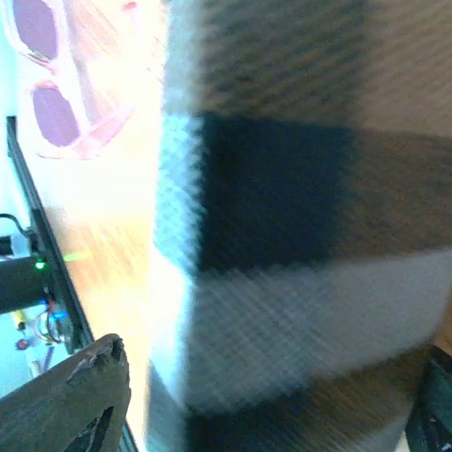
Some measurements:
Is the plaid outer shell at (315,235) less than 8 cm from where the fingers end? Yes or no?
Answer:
Yes.
